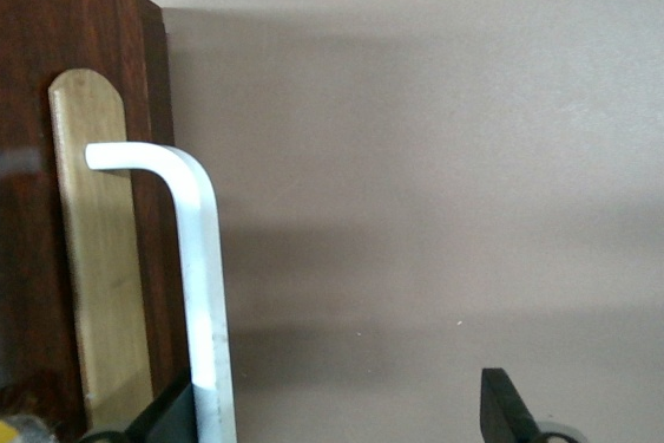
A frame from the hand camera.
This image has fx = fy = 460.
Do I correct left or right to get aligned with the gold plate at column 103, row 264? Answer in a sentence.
To grasp the gold plate at column 103, row 264, the jaws have to slide left.

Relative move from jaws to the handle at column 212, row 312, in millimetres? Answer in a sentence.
In gripper coordinates, the offset from the fingertips to the handle at column 212, row 312 is 36 mm to the left, 39 mm up and 31 mm back.

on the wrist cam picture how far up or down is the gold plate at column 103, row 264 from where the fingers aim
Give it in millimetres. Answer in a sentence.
In the wrist view, the vertical jog that puts the tool tip in line with the gold plate at column 103, row 264 is 51 mm up.

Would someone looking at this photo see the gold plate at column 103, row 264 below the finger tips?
No.

